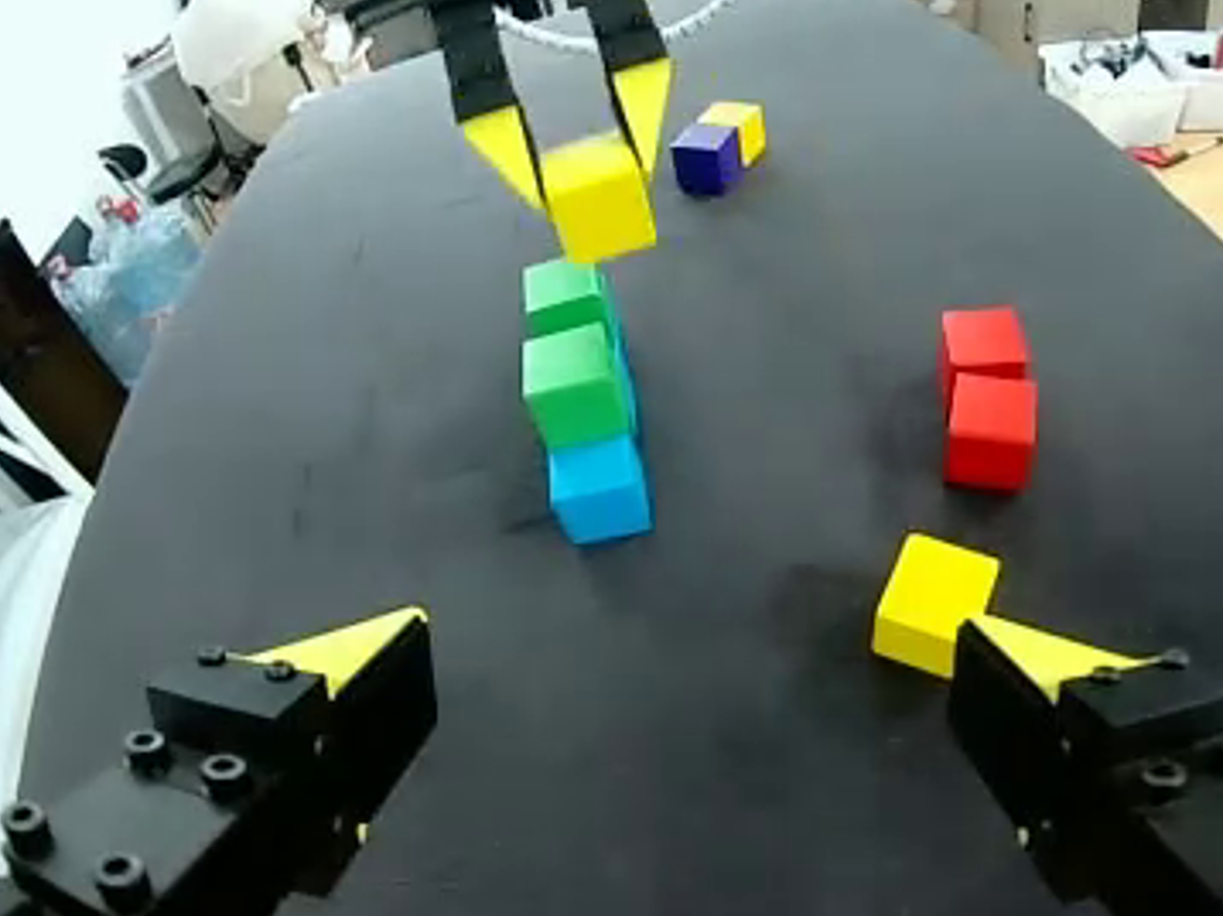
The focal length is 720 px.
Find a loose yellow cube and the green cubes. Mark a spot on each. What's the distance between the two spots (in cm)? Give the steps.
Loose yellow cube: at (934, 603), depth ≈ 19.4 cm
Green cubes: at (572, 384), depth ≈ 24.0 cm
Offset across the image ≈ 12.7 cm
Depth offset = 24.0 - 19.4 = 4.6 cm
Distance = √(offset across the image² + depth offset²) = √(12.7² + 4.6²) = 13.5 cm
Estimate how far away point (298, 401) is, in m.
0.352
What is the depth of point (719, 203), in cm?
41.2
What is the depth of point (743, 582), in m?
0.243
